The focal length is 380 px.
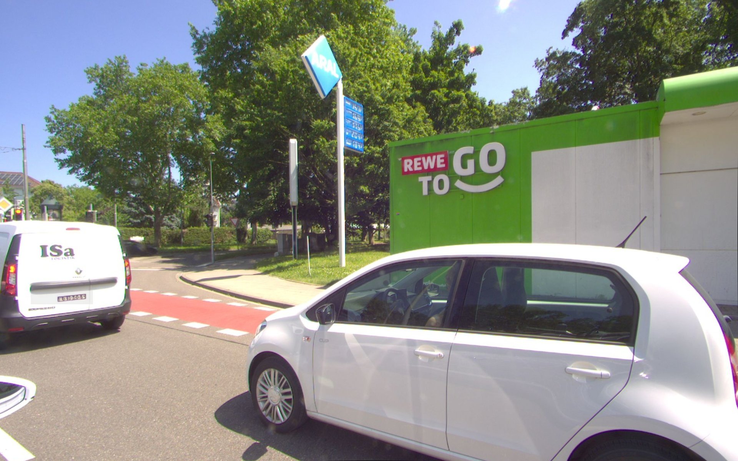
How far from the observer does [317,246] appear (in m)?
29.1

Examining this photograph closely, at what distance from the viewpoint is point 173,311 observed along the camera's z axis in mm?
8053

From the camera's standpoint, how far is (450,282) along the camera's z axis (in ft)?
8.68

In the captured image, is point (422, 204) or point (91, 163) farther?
point (91, 163)

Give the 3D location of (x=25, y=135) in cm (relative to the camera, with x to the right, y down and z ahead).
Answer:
(-2922, -838, 3207)

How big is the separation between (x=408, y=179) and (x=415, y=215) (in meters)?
0.94

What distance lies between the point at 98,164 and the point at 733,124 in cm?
5038

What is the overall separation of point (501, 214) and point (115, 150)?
37694 millimetres

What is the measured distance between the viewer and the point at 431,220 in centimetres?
966

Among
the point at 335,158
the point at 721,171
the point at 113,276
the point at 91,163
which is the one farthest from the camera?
the point at 91,163

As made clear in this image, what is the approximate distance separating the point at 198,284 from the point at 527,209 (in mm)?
10466

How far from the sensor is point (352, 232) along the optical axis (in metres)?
30.6

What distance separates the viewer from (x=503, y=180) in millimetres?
8596

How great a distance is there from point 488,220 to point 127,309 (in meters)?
7.47

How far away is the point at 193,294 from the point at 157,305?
171 centimetres

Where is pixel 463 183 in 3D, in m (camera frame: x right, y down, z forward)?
(2.26, -1.25, 9.08)

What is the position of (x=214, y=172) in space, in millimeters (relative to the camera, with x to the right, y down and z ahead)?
(-18256, -7404, 44446)

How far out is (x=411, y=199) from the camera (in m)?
9.96

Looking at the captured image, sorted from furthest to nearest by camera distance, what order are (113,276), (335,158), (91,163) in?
(91,163) > (335,158) > (113,276)

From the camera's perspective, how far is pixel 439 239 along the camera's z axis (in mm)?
9586

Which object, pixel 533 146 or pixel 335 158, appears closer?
pixel 533 146

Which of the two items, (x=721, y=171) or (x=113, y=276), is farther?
(x=721, y=171)

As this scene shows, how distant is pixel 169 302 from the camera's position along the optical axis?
9.14 meters
